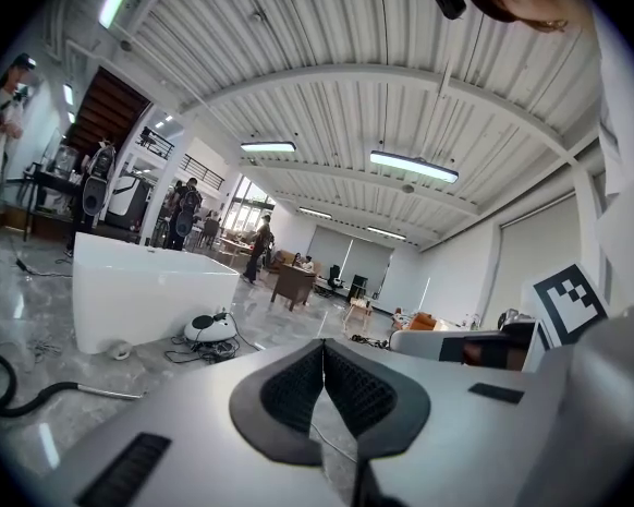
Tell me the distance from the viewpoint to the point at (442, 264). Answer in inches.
About 145.9 in
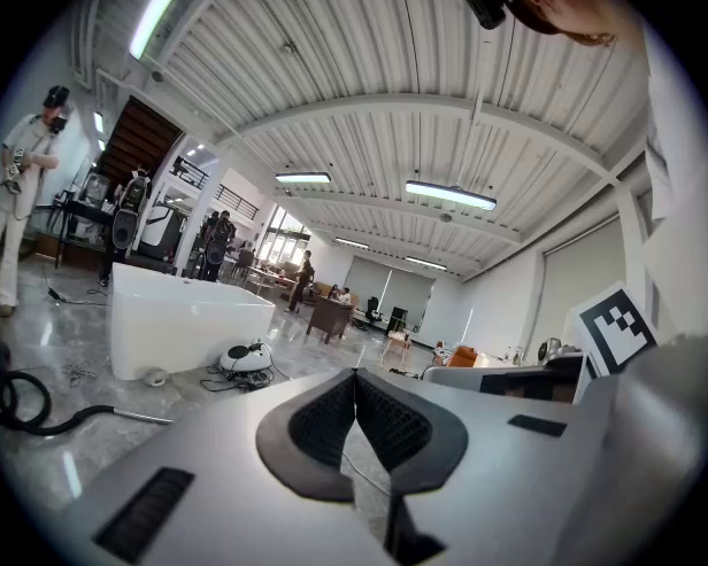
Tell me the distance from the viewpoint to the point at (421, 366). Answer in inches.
About 130.9 in
